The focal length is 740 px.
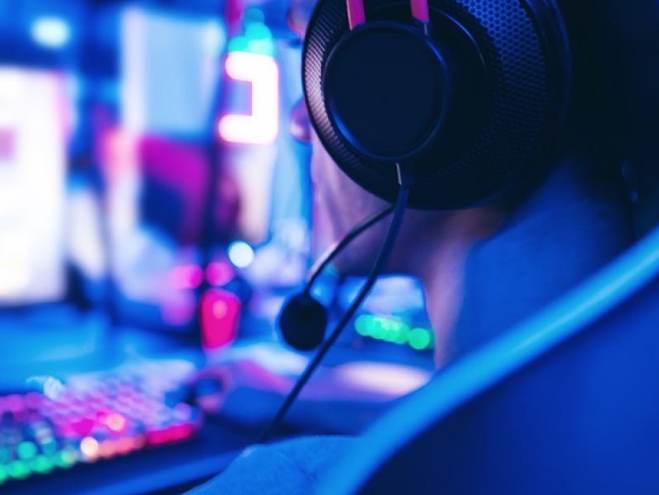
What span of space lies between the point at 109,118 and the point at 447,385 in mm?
1234

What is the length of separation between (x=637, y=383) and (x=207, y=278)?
1.03 meters

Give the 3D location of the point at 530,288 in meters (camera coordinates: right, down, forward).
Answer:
(0.11, 0.02, 0.44)

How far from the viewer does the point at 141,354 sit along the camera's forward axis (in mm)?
1108

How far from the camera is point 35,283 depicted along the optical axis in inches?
38.5

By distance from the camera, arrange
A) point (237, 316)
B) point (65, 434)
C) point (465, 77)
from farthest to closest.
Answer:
point (237, 316), point (65, 434), point (465, 77)

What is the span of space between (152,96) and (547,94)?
116 cm

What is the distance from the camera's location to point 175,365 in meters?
1.01

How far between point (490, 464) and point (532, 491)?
0.02 m

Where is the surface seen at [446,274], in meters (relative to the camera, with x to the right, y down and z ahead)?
(0.07, 0.02, 0.50)

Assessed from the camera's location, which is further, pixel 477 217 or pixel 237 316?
pixel 237 316

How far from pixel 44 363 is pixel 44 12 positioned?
0.66m

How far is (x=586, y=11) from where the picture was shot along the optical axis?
41 centimetres

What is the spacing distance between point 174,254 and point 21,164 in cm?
50

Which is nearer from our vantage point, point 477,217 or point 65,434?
point 477,217

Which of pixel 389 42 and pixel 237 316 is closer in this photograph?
pixel 389 42

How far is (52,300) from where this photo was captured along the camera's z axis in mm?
995

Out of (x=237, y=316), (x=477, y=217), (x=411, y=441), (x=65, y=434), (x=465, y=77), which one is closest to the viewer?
(x=411, y=441)

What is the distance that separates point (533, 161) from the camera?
0.41 metres

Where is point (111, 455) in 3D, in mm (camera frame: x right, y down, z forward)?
(-186, 178, 615)

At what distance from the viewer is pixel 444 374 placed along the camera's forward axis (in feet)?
0.88

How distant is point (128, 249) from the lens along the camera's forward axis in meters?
1.36

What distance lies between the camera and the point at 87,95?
133 cm
